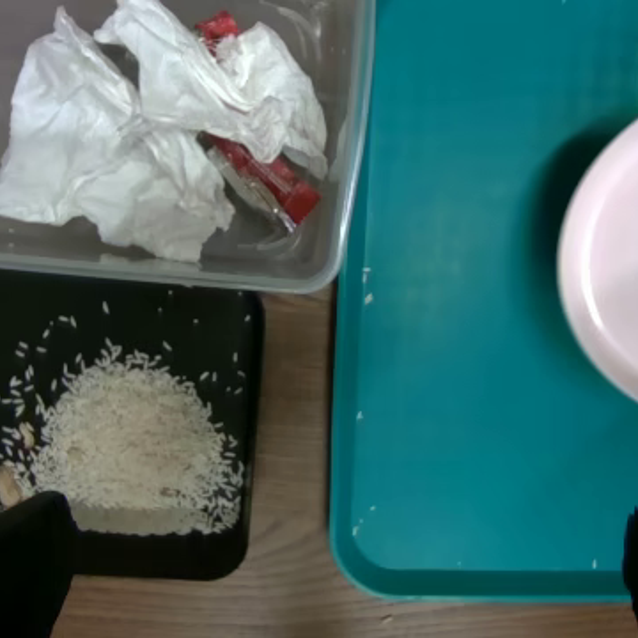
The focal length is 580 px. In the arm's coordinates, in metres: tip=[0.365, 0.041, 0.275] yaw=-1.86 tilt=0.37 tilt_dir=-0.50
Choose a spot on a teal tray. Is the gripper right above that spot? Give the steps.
Teal tray: pixel (502, 459)
Going straight down, the gripper lands at: (317, 333)
Offset right in the image ≈ 0.126 m
Offset up in the image ≈ -0.087 m
Image right, in the arm's axes = (cos(yaw), sin(yaw)) = (cos(-1.86), sin(-1.86)) = (-0.285, -0.958)
Image up, in the arm's axes = (-sin(yaw), cos(yaw)) = (0.958, -0.285)
Move = offset right × image right + offset up × image up = 0.126 × (-0.285, -0.958) + (-0.087) × (0.958, -0.285) = (-0.119, -0.096) m
Goal = tip + move = (0.365, 0.041) + (-0.119, -0.096) = (0.246, -0.055) m
Distance to move = √((-0.119)² + (-0.096)²) = 0.153 m
Lined up (within 0.02 m)? 0.153 ≥ 0.02, so no
